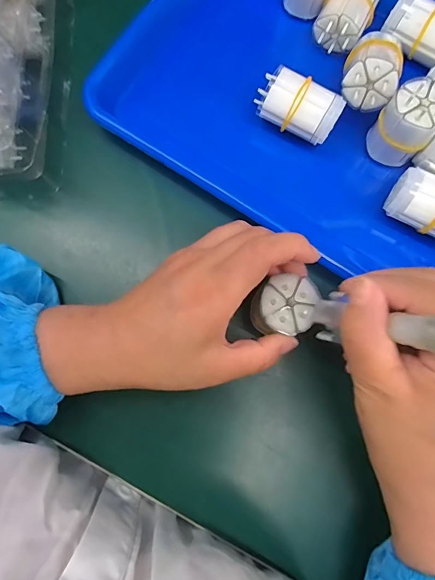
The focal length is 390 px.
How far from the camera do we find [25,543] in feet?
0.598

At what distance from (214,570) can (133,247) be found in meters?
0.217

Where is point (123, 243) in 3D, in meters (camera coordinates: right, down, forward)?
(-0.076, -0.038, 0.313)

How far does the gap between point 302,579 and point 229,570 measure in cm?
10.4

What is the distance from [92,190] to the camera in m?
0.320

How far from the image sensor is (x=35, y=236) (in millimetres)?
322

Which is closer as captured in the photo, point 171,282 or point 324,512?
point 171,282

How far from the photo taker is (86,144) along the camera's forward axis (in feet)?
1.079

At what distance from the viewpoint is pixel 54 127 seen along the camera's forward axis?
1.055 ft

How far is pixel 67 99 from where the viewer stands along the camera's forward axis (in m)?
0.329

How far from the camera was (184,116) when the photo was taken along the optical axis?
0.338m

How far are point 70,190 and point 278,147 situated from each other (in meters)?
0.189

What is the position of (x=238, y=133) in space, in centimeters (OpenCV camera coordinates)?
(1.9, -14.3, 35.1)

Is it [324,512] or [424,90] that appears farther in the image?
[324,512]

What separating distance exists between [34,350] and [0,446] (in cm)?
5.4

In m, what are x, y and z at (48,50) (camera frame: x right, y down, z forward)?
(-0.135, -0.192, 0.297)

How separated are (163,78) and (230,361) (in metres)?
0.248

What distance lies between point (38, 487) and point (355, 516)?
0.220 metres

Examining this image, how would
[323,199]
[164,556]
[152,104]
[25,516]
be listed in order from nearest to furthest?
1. [25,516]
2. [164,556]
3. [152,104]
4. [323,199]

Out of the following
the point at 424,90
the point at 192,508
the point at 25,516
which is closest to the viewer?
the point at 25,516

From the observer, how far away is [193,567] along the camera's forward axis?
0.213 m

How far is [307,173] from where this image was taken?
360mm

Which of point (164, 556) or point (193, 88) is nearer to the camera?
point (164, 556)
